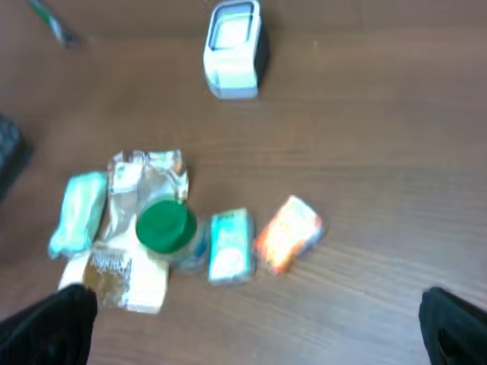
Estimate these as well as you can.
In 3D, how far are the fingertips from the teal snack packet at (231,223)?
approximately 0.307m

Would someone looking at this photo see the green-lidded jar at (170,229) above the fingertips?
yes

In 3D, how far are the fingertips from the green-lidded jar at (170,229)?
approximately 0.279m

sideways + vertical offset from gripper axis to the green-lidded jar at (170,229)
0.102m left, 0.124m down

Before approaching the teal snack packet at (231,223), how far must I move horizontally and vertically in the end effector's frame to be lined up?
0.041m left, 0.141m down

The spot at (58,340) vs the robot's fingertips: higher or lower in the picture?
lower

